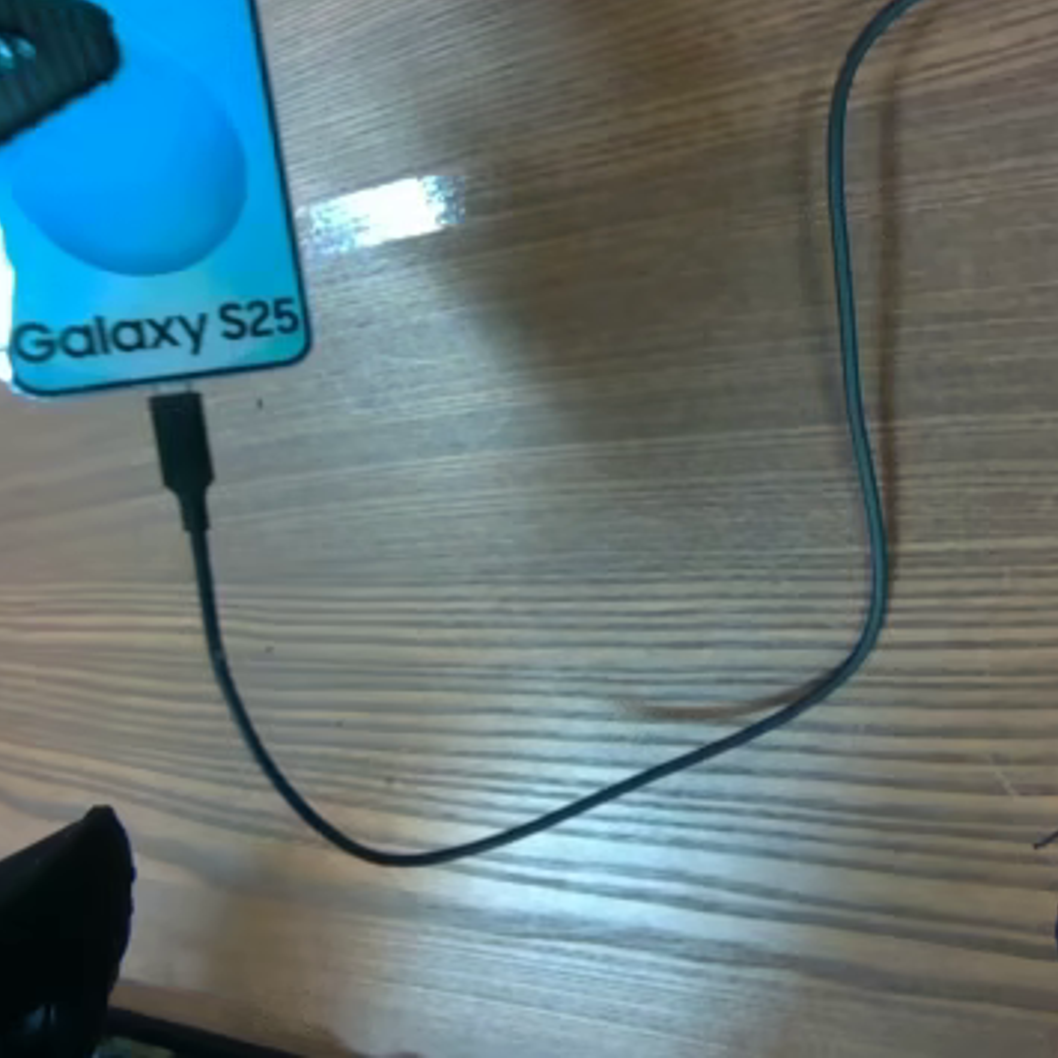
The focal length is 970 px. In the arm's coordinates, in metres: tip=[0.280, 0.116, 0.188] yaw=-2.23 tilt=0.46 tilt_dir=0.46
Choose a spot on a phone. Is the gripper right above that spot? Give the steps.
Phone: at (126, 207)
Where the gripper would land: (895, 495)
Error right in the picture ≈ -0.156 m
Error up in the picture ≈ 0.074 m
Picture right, in the arm's axes = (cos(yaw), sin(yaw)) = (cos(-2.23), sin(-2.23)) = (-0.612, -0.790)
Picture up, in the arm's axes = (-sin(yaw), cos(yaw)) = (0.790, -0.612)
Move = error right · picture right + error up · picture up = -0.156 · (-0.612, -0.790) + 0.074 · (0.790, -0.612) = (0.154, 0.078) m
Target = tip + move = (0.280, 0.116) + (0.154, 0.078) = (0.434, 0.194) m
Distance to move = √(0.154² + 0.078²) = 0.173 m
Lined up (within 0.02 m)? 0.173 ≥ 0.02, so no
